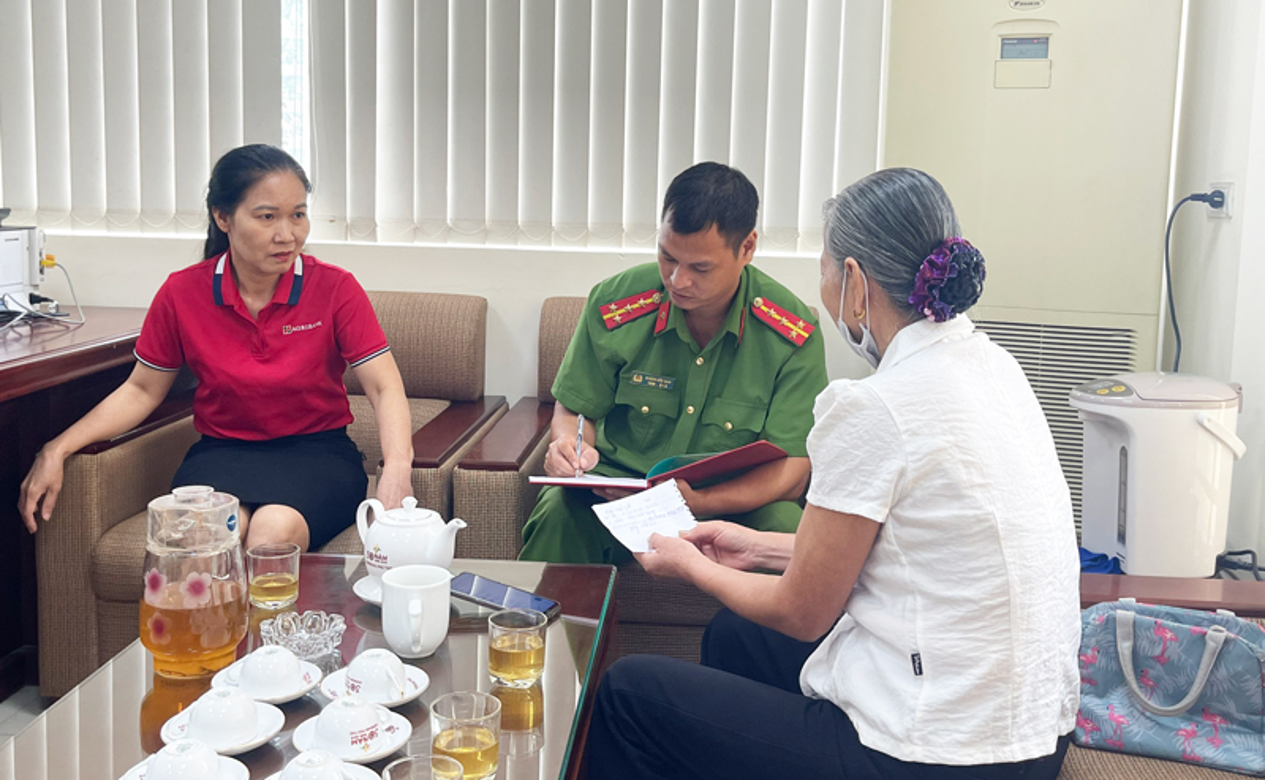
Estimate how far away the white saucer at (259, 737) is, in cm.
117.3
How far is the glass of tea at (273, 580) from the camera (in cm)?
154.5
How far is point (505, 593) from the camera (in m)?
1.617
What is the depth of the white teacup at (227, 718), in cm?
111.5
